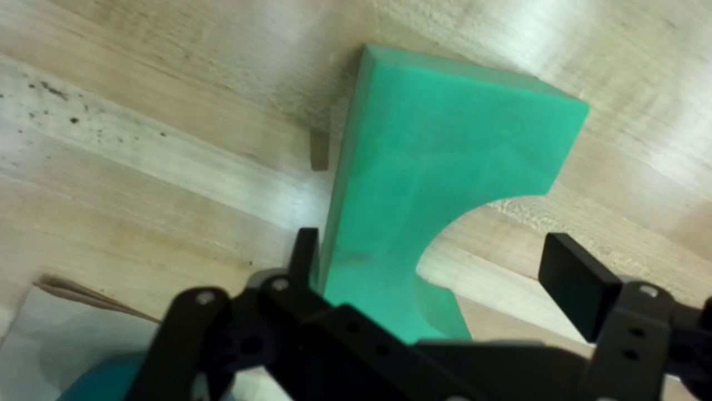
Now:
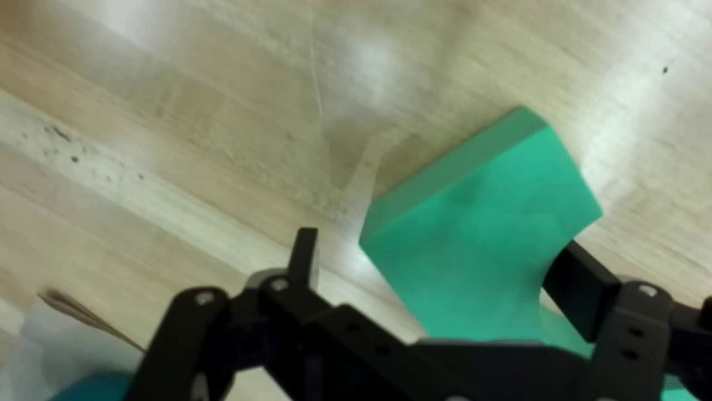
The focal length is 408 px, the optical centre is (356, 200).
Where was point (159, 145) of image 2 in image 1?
[187, 96]
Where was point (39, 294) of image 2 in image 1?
[34, 283]
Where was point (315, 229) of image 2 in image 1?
on the gripper
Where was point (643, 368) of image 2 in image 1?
on the gripper
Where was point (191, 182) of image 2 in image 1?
[225, 136]
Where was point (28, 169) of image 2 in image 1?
[7, 137]
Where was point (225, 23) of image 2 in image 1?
out of view
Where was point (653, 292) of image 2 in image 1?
on the gripper
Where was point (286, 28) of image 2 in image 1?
out of view
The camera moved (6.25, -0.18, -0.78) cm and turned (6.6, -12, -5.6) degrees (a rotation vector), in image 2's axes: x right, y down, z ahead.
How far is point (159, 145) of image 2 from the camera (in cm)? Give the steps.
Same point in image 1: (187, 96)
Lens distortion: small
Without the rotation = (187, 96) rotated by (-6.6, 12, 5.6) degrees = (291, 139)
Disparity in x = 291 − 159 = 132 px
Pixels from centre = 291 − 356 = -65 px
Depth = (focal length × move right − pixels from centre × move ahead) ÷ disparity = (408 × 6.25 − (-65) × (-0.78)) ÷ 132 = (2550 − 50.7) ÷ 132 = 2499.3 ÷ 132 = 18.9 cm
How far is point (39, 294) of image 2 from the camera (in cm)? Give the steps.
Same point in image 1: (34, 283)
Lens distortion: small
Without the rotation = (34, 283) rotated by (-6.6, 12, 5.6) degrees = (141, 294)
Disparity in x = 141 − 39 = 102 px
Pixels from centre = 141 − 356 = -215 px
Depth = (focal length × move right − pixels from centre × move ahead) ÷ disparity = (408 × 6.25 − (-215) × (-0.78)) ÷ 102 = (2550 − 167.7) ÷ 102 = 2382.3 ÷ 102 = 23.4 cm
